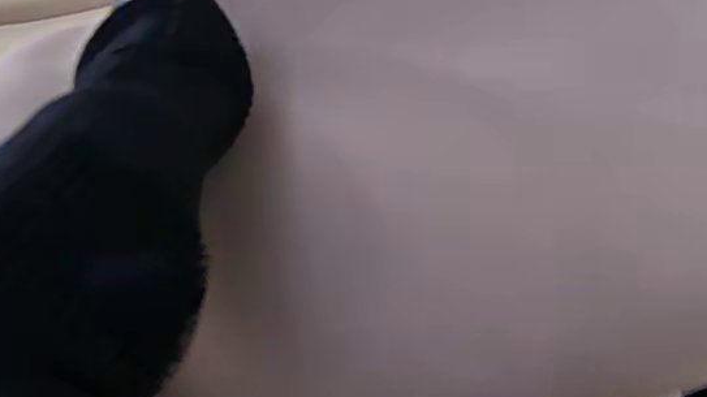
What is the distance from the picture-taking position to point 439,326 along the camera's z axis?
0.094 m

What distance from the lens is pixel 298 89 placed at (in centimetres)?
11.1

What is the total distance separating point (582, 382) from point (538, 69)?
0.045 metres

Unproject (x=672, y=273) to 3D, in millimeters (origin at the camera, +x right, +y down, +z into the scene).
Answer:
(42, 10, 92)

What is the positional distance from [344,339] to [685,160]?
53 millimetres

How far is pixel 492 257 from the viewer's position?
0.096 m

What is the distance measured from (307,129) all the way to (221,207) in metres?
0.017

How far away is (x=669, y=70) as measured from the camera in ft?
0.340

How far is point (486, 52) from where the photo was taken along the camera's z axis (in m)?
0.109

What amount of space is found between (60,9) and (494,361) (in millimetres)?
524

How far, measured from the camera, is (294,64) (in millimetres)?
114

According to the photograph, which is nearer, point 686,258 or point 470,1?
point 686,258

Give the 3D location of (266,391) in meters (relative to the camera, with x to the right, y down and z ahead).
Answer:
(-0.011, 0.024, 0.094)

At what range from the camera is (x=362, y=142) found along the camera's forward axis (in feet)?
0.344

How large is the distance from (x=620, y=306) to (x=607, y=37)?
4.2 cm

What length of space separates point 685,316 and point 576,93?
35 millimetres

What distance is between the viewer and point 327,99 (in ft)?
0.358

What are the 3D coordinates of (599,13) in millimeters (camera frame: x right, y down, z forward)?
(40, -30, 110)

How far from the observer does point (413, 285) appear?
97mm
